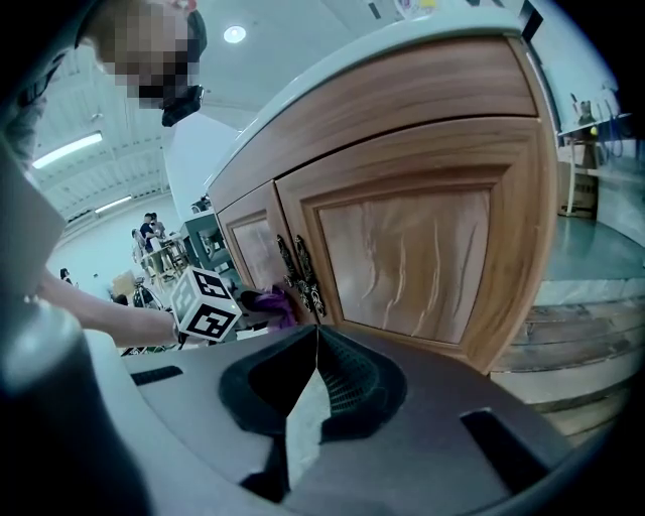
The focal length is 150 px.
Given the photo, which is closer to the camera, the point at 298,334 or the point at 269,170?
the point at 298,334

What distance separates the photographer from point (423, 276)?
0.137 metres

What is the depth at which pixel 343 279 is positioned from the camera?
202 millimetres

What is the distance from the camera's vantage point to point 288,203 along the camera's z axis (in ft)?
0.629

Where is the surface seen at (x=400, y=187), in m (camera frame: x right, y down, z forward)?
(0.069, -0.055, 0.115)

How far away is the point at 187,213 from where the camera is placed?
2276 millimetres

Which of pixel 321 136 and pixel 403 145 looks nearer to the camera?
pixel 403 145

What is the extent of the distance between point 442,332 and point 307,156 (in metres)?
0.257

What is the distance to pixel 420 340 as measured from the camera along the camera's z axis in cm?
16.4

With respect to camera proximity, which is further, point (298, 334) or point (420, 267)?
point (420, 267)

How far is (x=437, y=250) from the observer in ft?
0.392

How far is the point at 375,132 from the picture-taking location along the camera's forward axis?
0.103 meters

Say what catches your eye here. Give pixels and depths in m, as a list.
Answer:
- cloth [269, 299]: 0.282 m

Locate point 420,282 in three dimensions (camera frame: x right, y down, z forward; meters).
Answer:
(0.105, 0.031, 0.141)

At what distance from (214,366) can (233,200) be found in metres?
0.302

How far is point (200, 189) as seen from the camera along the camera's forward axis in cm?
249.5

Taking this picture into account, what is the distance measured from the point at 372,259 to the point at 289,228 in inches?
4.67

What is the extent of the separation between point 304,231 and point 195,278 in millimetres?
161
